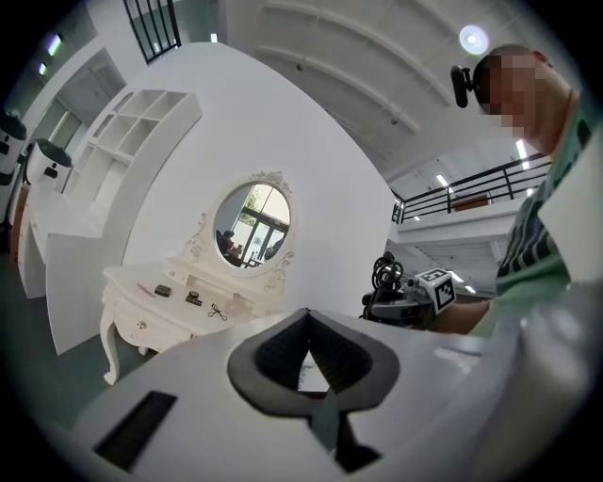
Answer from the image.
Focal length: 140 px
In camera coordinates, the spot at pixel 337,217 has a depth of 102 cm.
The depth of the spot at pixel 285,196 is 91 cm.
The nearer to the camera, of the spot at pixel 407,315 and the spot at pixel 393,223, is the spot at pixel 407,315.
